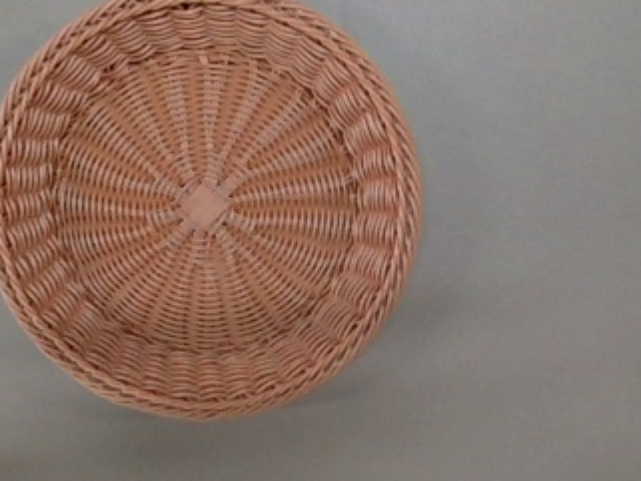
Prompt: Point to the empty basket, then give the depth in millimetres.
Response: (200, 198), 555 mm

